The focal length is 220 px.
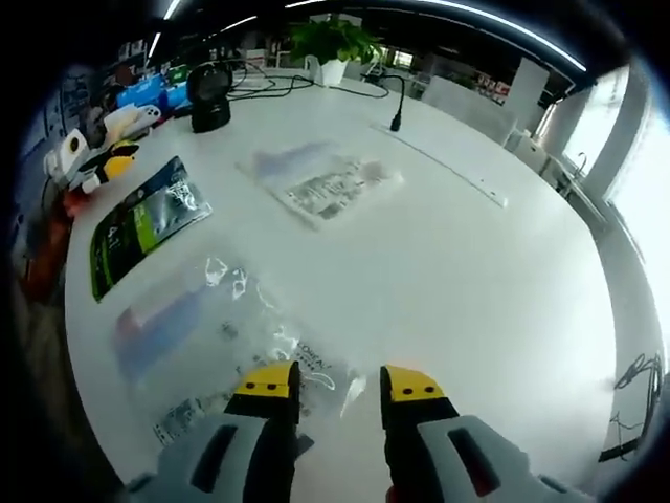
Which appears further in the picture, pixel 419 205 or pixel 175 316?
pixel 419 205

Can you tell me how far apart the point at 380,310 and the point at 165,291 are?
0.168 meters

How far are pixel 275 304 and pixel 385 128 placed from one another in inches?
15.82

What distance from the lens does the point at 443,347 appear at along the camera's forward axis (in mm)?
145

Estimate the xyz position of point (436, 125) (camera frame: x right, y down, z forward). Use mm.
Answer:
(245, -371, 503)

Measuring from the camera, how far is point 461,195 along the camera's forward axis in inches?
10.94

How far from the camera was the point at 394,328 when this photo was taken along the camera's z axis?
0.149 metres

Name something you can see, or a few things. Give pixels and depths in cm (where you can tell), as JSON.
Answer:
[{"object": "gooseneck microphone", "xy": [396, 122], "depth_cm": 37.4}, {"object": "potted plant", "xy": [335, 47]}, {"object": "clear bag", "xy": [204, 330]}]

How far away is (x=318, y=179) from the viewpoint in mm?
237

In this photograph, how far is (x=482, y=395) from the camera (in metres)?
0.123

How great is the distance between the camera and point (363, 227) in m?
0.202

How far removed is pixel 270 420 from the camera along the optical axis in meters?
0.058

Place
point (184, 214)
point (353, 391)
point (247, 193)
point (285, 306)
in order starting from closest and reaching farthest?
point (353, 391), point (285, 306), point (184, 214), point (247, 193)

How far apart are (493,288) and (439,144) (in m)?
0.349

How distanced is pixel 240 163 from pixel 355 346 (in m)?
0.248

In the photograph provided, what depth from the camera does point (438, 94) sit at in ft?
2.501

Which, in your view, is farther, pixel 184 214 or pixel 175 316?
pixel 184 214

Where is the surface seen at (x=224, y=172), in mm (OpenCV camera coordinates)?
(-150, -105, 225)
